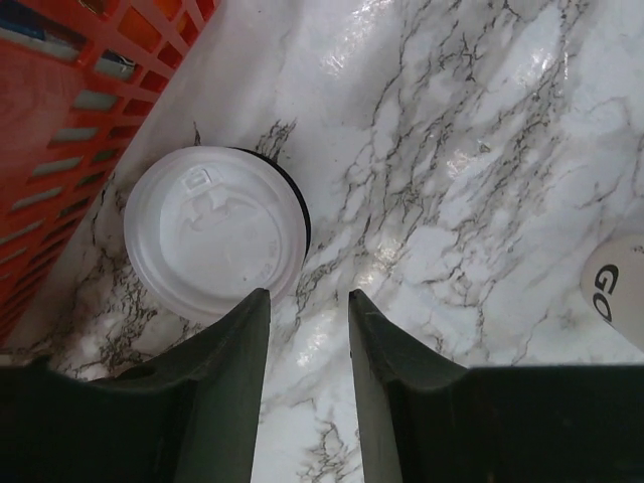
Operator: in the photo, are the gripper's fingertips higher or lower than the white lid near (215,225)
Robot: Lower
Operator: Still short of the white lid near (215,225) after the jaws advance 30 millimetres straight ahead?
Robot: Yes
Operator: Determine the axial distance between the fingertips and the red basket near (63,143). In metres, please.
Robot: ~0.037 metres
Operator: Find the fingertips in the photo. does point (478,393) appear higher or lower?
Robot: Lower
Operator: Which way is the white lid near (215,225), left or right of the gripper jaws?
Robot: Left
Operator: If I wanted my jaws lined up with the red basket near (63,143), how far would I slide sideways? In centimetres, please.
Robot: 8.7 centimetres left
